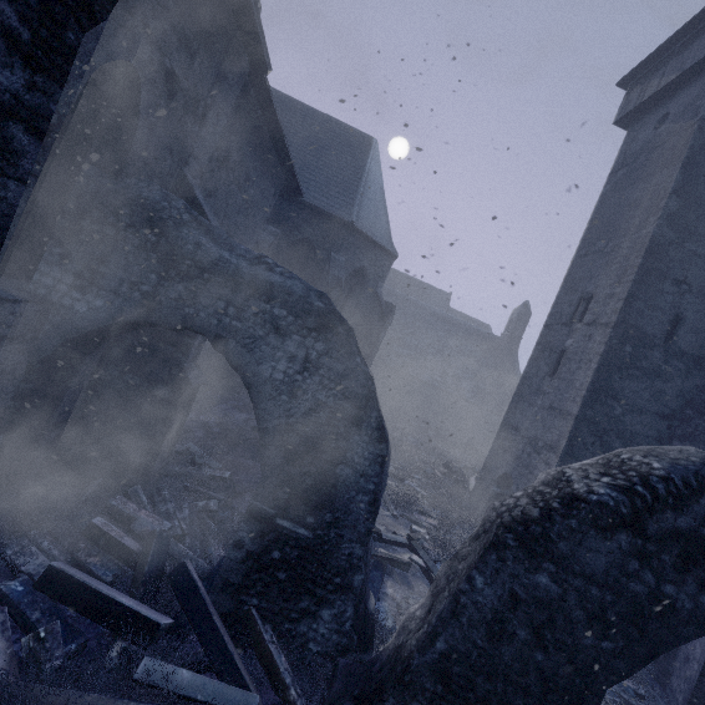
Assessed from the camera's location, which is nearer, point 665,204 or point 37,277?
point 37,277

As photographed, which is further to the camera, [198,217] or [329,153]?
[329,153]

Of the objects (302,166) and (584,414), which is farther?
(302,166)

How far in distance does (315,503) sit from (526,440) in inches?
330

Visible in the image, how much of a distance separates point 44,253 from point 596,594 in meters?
6.49

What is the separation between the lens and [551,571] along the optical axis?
10.9 ft

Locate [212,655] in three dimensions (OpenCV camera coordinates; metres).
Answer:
(-1.36, 2.94, 4.05)

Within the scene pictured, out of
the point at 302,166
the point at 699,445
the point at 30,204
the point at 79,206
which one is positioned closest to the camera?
the point at 30,204

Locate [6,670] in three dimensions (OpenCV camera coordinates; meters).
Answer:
(-2.78, 2.56, 3.41)

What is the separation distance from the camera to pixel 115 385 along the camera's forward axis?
6.08 metres

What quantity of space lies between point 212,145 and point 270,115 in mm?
2429

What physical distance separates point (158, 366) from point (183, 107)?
143 inches

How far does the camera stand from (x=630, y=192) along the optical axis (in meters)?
10.9

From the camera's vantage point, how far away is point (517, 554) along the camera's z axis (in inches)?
130

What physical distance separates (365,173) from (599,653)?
16411 mm

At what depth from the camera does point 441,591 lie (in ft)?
12.6

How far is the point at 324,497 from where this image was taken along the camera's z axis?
4.48 m

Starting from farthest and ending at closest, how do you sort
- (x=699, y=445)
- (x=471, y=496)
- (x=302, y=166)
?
1. (x=302, y=166)
2. (x=471, y=496)
3. (x=699, y=445)

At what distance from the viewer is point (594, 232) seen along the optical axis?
11.9 metres

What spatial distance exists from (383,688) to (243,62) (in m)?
8.23

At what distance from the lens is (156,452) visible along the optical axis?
6.15 m

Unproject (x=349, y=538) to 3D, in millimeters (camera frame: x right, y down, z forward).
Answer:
(-26, 2039, 4480)

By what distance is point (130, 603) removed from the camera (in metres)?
4.01
